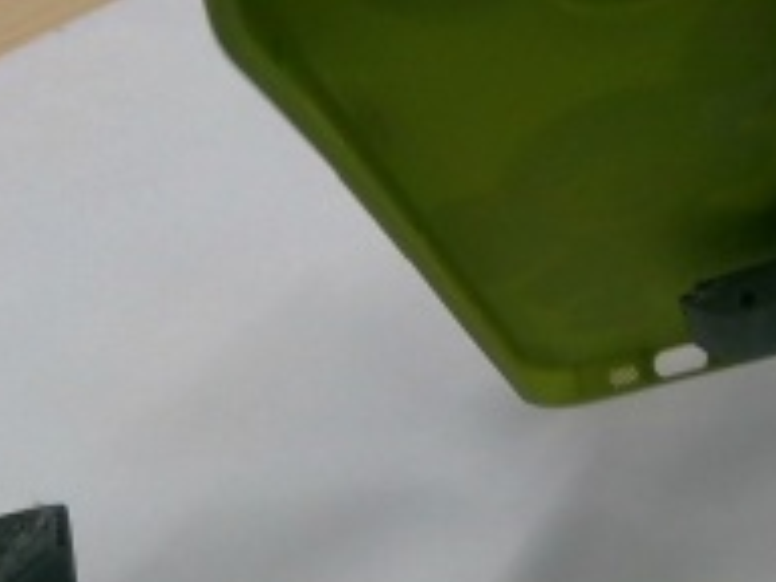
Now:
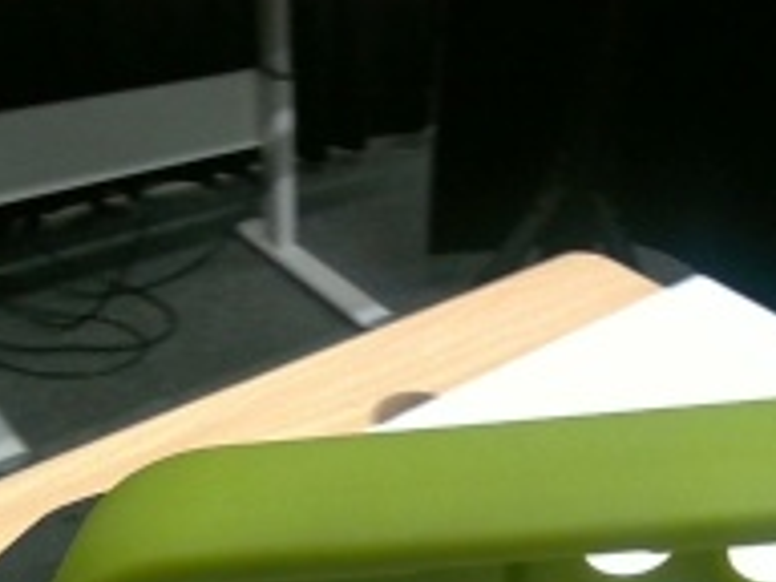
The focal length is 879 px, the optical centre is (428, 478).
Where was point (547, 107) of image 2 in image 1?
out of view
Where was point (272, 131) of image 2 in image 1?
out of view
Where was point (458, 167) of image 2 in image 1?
out of view
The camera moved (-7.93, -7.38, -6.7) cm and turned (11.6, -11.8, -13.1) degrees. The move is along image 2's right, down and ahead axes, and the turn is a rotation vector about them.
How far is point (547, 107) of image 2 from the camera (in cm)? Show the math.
Match in image 1: out of view, so can't triangulate
Estimated depth ≈ 152.3 cm
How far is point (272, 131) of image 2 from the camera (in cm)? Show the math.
Match in image 1: out of view, so can't triangulate
Estimated depth ≈ 167.4 cm
